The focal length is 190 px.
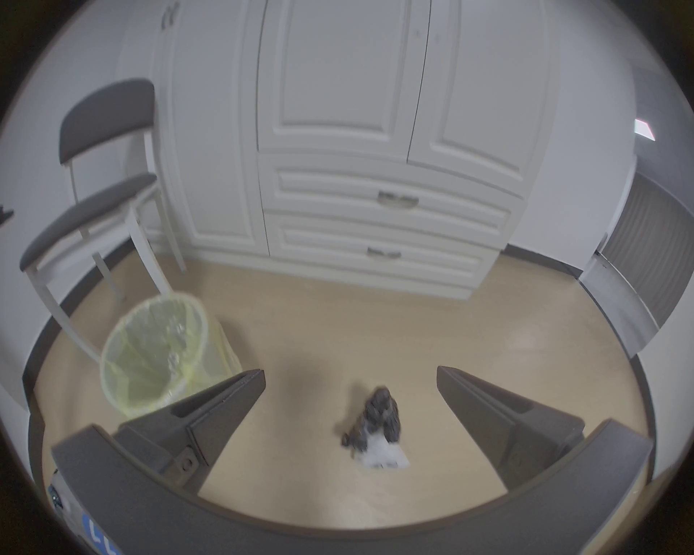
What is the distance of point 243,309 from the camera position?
0.568m

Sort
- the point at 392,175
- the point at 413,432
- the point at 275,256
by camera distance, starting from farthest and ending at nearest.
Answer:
the point at 275,256 > the point at 392,175 > the point at 413,432

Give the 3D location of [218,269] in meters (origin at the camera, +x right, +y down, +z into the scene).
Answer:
(-0.547, -0.035, 0.700)

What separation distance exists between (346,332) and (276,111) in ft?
2.095

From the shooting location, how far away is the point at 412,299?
0.679 meters

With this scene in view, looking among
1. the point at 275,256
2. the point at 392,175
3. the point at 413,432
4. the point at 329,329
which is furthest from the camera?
the point at 275,256

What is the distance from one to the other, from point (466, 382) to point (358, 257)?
0.566 meters

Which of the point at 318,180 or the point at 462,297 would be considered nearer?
the point at 318,180

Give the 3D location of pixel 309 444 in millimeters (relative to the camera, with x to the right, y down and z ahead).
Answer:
(-80, 354, 313)

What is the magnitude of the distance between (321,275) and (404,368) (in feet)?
1.406

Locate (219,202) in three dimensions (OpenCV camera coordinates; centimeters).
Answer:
(-43.3, -25.6, 53.4)

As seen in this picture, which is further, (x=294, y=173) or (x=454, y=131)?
(x=294, y=173)

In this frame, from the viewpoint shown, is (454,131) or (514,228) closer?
(454,131)

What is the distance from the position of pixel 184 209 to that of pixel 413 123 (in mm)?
821

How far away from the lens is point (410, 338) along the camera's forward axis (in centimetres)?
55.0

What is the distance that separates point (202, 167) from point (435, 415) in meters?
0.979

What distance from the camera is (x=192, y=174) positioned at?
1.535ft

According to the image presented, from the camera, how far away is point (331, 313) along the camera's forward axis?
1.968ft

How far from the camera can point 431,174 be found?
1.369ft

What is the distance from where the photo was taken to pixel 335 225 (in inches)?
21.79

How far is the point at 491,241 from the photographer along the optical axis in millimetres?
502

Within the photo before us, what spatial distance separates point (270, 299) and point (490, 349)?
0.782 m

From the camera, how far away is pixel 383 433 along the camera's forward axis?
270 millimetres
